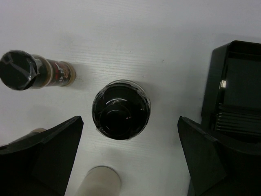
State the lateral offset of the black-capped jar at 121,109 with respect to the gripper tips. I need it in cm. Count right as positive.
-0.6
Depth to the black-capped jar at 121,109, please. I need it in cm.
12.4
